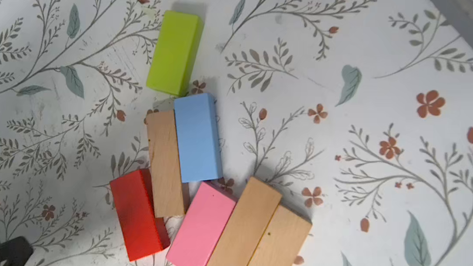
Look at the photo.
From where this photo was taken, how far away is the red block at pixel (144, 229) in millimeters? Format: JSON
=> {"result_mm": 222}
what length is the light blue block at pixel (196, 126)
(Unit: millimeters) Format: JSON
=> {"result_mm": 60}
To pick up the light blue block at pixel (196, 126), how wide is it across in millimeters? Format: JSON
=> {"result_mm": 31}
